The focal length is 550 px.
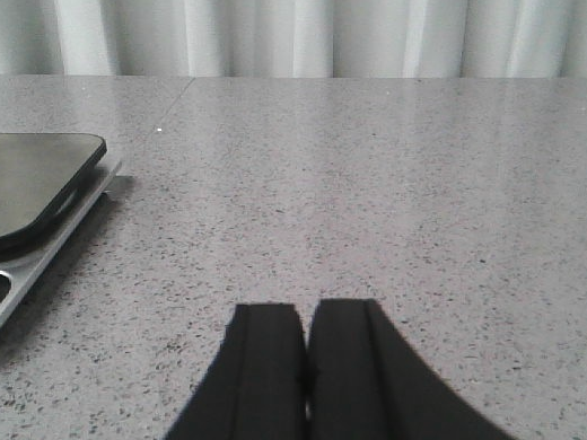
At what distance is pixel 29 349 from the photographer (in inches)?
9.80

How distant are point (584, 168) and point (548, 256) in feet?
0.488

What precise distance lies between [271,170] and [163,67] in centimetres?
36.7

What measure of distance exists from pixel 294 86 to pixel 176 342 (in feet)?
1.478

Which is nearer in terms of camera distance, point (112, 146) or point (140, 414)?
point (140, 414)

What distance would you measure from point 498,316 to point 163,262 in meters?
0.176

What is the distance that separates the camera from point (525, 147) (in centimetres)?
46.6

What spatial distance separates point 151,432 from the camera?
0.209m

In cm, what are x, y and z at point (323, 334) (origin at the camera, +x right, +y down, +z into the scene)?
(0.5, 2.0, 9.7)

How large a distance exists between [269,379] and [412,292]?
21.2cm

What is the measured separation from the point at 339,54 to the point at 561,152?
33.3cm

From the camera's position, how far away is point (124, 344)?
251 millimetres

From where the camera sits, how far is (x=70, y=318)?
0.876 ft

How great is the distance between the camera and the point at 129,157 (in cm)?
44.8

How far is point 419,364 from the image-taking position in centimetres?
8.5

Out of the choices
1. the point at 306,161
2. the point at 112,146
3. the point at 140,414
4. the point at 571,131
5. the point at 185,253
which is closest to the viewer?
the point at 140,414

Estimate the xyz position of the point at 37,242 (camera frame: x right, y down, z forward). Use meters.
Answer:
(-0.129, 0.011, 0.283)

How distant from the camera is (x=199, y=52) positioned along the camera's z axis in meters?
0.679

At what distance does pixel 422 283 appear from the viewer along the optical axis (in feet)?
0.961

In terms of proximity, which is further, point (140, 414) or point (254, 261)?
point (254, 261)

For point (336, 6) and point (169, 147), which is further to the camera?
point (336, 6)

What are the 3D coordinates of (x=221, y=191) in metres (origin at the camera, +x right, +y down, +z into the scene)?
(-0.050, -0.020, 0.390)

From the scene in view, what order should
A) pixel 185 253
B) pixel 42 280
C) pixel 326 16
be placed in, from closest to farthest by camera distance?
pixel 42 280 < pixel 185 253 < pixel 326 16
